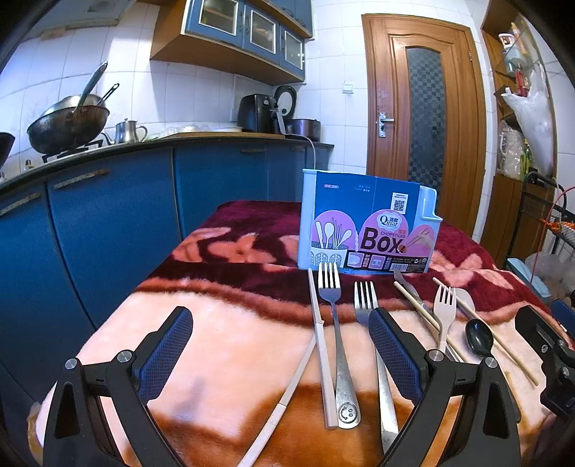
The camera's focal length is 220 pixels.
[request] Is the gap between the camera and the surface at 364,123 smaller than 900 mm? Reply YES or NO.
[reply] NO.
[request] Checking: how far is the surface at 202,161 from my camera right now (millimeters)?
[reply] 651
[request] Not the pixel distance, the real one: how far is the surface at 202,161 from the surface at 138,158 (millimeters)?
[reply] 230
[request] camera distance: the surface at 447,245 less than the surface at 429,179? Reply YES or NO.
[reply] YES.
